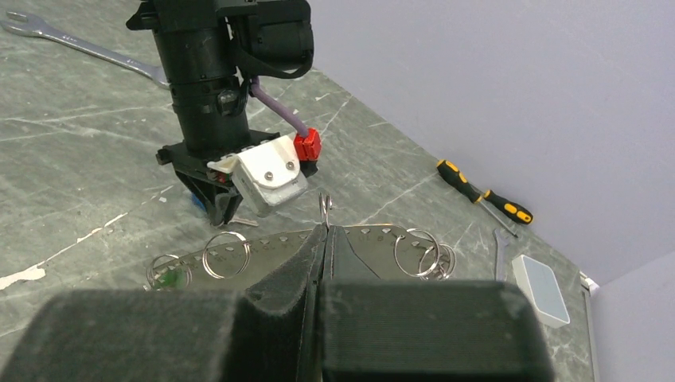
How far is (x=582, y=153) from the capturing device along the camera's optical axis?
1.906 feet

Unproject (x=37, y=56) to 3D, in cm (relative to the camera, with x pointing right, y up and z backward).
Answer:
(-38.5, 16.7, -43.0)

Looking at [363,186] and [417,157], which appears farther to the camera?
[417,157]

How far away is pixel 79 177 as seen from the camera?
1.165 feet

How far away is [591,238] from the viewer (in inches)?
25.20

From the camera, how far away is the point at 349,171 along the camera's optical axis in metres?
0.55

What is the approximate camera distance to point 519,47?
0.55 metres

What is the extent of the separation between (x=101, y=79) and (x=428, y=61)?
0.51m

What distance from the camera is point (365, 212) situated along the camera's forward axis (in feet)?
1.67

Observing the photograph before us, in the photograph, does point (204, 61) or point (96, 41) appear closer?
point (204, 61)

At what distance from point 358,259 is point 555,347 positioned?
546mm

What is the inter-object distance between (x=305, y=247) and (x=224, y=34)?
0.21m

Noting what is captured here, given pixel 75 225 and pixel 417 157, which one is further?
pixel 417 157

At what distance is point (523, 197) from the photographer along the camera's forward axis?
66.5 cm

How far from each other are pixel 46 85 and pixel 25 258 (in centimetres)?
23.3

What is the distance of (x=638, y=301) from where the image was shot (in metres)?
0.58

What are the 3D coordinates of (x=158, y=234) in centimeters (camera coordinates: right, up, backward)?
(-19.1, -4.6, -35.3)
